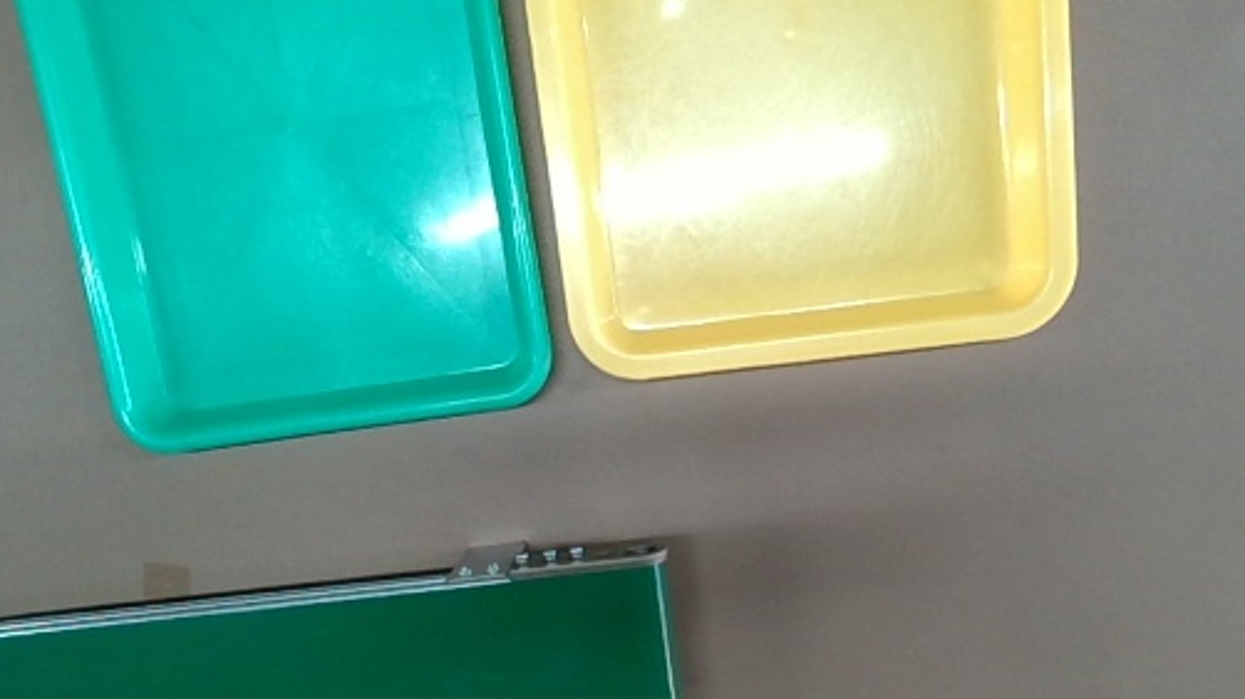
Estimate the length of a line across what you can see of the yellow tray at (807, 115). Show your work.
True size ≈ 26.6 cm
Edges: (543, 125), (1069, 105)
Apparent size = √((1069 − 543)² + (125 − 105)²) = 526 px
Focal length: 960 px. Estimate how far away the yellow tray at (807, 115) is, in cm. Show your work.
Distance from the camera = focal length × true size / apparent size = 960 × 26.6 / 526 = 48.5 cm
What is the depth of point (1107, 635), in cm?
55.2
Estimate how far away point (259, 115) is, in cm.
52.6
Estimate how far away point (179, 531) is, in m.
0.576
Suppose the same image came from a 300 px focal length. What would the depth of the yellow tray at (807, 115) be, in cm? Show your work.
Distance from the camera = focal length × true size / apparent size = 300 × 26.6 / 526 = 15.2 cm
